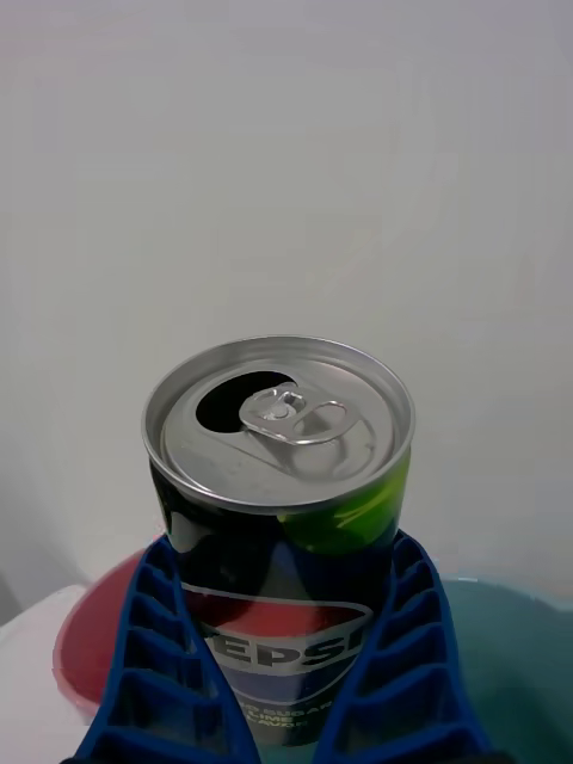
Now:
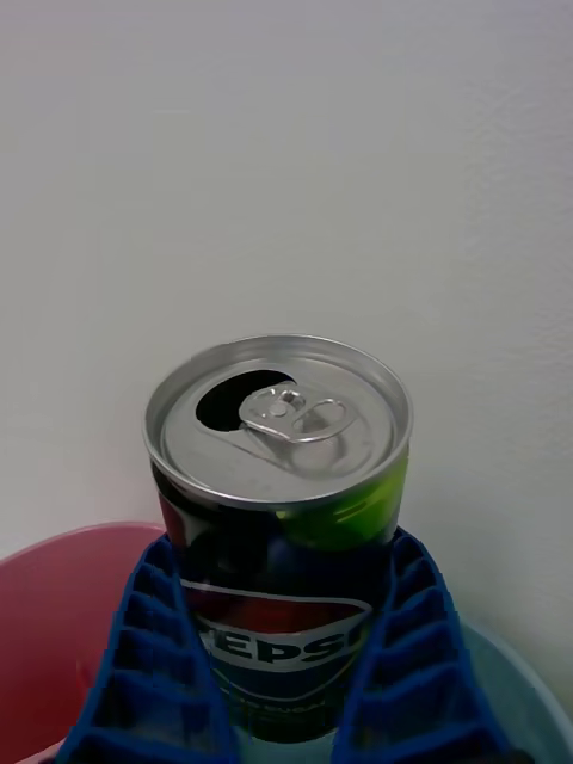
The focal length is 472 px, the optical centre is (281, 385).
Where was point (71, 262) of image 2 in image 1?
[194, 294]
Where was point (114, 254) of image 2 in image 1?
[231, 287]
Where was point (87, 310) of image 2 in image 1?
[207, 336]
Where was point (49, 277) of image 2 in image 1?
[174, 308]
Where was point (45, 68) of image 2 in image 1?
[177, 139]
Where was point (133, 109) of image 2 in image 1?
[250, 165]
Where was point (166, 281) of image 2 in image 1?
[278, 307]
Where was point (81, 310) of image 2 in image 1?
[202, 336]
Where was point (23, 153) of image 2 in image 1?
[156, 207]
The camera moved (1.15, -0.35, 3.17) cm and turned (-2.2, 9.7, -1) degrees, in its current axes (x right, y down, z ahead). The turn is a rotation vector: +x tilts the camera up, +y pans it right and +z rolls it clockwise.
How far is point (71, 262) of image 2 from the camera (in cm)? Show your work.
Match in image 1: (194, 294)
Lens distortion: small
Without the rotation = (194, 294) rotated by (2.2, -9.7, 1) degrees = (109, 268)
Parallax in x = 109 - 71 = 38 px
Pixels from centre = 109 - 281 = -172 px
Depth = (focal length * move right - pixels from centre * move ahead) / parallax = (472 * 1.15 - (-172) * 3.17) / 38 = (542.8 - (-545.24)) / 38 = 1088.04 / 38 = 28.6 cm
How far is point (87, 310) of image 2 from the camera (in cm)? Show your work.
Match in image 1: (207, 336)
Lens distortion: small
Without the rotation = (207, 336) rotated by (2.2, -9.7, 1) degrees = (123, 313)
Parallax in x = 123 - 87 = 36 px
Pixels from centre = 123 - 281 = -158 px
Depth = (focal length * move right - pixels from centre * move ahead) / parallax = (472 * 1.15 - (-158) * 3.17) / 36 = (542.8 - (-500.86)) / 36 = 1043.66 / 36 = 29.0 cm
